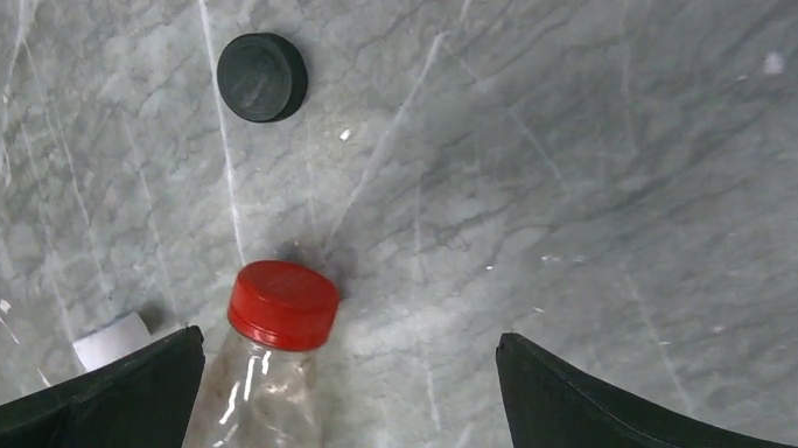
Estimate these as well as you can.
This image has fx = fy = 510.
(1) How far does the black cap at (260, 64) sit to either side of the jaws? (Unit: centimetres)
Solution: left: 3.1 centimetres
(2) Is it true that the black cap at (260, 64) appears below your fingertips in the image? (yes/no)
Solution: no
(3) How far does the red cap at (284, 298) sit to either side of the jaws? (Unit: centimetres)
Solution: left: 2.4 centimetres
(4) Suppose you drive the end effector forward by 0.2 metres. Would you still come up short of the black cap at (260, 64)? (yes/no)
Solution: no
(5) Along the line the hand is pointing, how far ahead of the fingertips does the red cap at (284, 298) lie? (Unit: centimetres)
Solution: 2.8 centimetres
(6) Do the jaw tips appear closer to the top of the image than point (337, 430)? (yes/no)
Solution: yes
